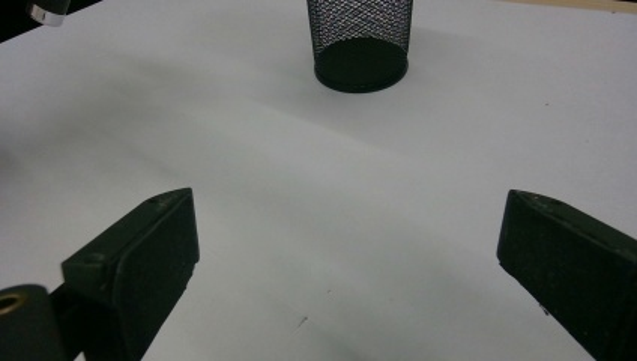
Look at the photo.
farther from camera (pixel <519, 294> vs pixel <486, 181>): pixel <486, 181>
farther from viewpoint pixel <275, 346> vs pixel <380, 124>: pixel <380, 124>
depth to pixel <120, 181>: 9.1 inches
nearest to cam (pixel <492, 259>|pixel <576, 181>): pixel <492, 259>
